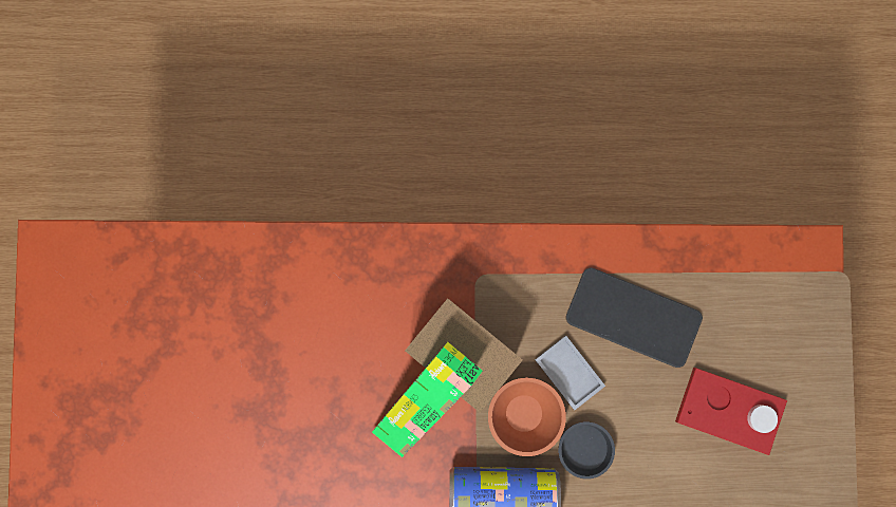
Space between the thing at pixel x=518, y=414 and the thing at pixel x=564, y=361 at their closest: 14 millimetres
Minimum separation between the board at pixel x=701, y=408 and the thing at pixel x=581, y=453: 78 millimetres
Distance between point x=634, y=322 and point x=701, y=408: 123 millimetres
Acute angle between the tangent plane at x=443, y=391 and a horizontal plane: 55 degrees
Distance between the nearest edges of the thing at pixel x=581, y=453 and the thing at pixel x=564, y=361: 15 millimetres
